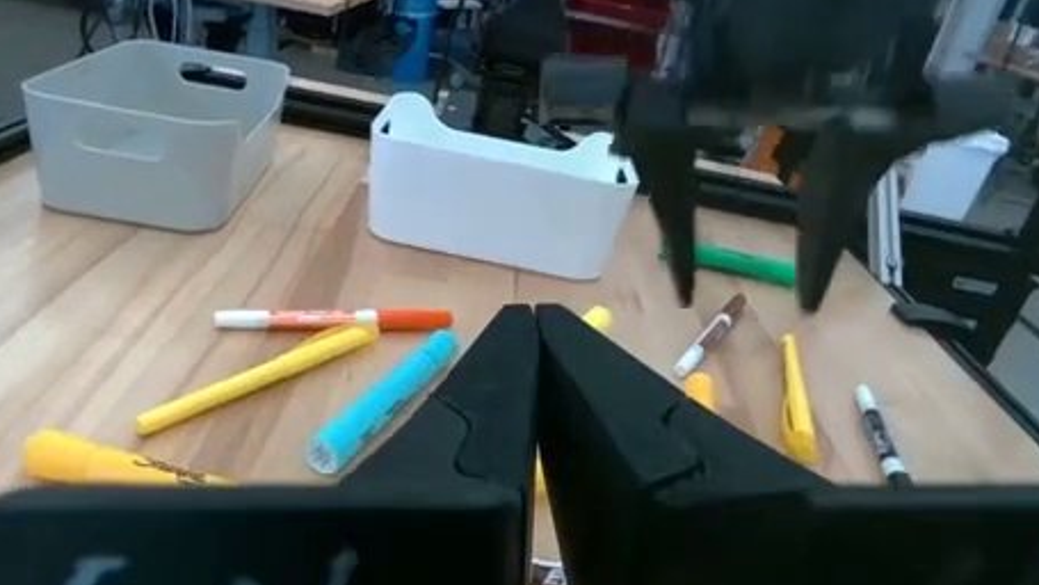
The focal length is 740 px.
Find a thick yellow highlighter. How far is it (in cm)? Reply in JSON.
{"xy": [67, 458], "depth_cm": 28.7}
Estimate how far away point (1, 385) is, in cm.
33.7
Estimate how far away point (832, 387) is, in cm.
47.7
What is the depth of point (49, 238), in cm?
46.5
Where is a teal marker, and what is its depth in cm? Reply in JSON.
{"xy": [345, 435], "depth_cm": 32.9}
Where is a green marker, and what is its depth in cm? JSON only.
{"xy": [752, 266], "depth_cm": 61.0}
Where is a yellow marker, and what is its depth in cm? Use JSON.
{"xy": [332, 343], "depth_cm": 40.0}
